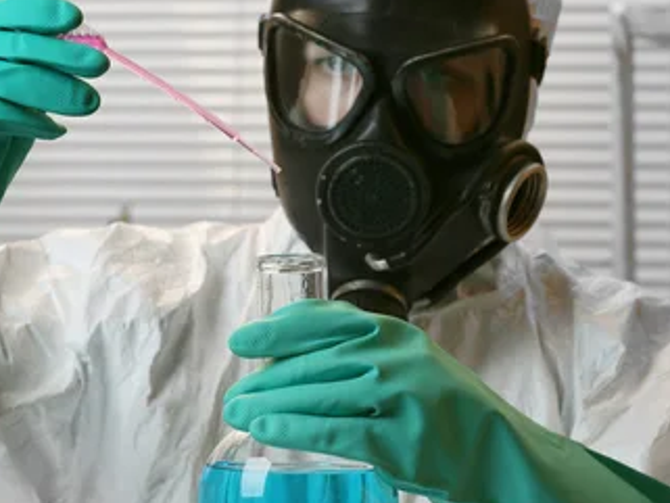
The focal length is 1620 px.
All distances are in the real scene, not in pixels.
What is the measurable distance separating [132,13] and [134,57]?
86 mm

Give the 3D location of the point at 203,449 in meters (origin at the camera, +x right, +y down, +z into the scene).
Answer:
(-0.13, 0.19, 1.58)

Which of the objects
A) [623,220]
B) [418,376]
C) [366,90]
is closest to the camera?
[418,376]

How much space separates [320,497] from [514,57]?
0.60m

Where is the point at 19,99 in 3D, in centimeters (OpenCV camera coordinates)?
(-24, -12, 122)

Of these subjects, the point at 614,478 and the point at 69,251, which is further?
the point at 69,251

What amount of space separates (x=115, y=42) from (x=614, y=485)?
2.03 m

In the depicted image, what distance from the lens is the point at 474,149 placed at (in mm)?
1499

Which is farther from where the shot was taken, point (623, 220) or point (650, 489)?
point (623, 220)

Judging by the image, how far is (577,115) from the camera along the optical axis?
3055mm

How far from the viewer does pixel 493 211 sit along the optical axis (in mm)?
1492

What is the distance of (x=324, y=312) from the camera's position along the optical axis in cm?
110

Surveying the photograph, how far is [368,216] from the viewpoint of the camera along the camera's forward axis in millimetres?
1451

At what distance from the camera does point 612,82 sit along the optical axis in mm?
2730

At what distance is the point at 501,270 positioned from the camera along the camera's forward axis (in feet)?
5.59

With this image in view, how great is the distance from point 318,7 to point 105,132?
1685mm

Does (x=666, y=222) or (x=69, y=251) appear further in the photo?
(x=666, y=222)

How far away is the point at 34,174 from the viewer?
10.3 feet

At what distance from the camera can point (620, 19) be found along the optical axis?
7.82 feet

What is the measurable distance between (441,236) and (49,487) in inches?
18.5

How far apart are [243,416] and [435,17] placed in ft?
1.74

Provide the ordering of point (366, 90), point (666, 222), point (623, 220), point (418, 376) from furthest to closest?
point (666, 222) → point (623, 220) → point (366, 90) → point (418, 376)

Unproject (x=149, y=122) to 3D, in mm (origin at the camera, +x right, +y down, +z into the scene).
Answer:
(-358, -250, 3110)
